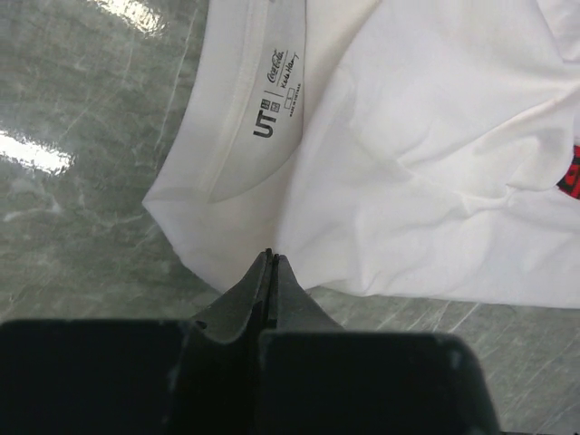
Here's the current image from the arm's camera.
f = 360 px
Q: Checking: how far is pixel column 560, row 417 from pixel column 237, row 199? (Unit: centimetres) Round it. Just the number.
A: 66
Q: From pixel column 403, row 36, how far is pixel column 450, row 128? (Unit: centimetres) Round it. Just the number.
A: 7
Q: is pixel column 403, row 36 further away than 10 cm from cam
A: yes
Q: Is pixel column 560, row 417 more than 20 cm from where the picture was taken?
A: yes
